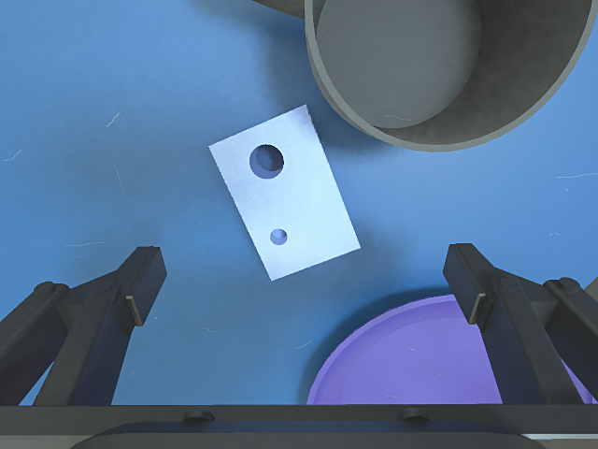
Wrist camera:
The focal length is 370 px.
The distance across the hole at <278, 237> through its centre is 0.8 cm.
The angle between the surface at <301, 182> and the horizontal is 0 degrees.
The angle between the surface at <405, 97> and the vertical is 90 degrees.
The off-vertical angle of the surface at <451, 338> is 90 degrees.
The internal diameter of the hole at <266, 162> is 1.5 cm.
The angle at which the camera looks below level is 73 degrees.
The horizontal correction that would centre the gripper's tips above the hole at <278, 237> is 1.6 cm.
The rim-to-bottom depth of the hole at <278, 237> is 1.0 cm.
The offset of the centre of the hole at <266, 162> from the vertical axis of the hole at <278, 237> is 3.5 cm.
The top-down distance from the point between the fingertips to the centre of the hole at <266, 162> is 2.9 cm.
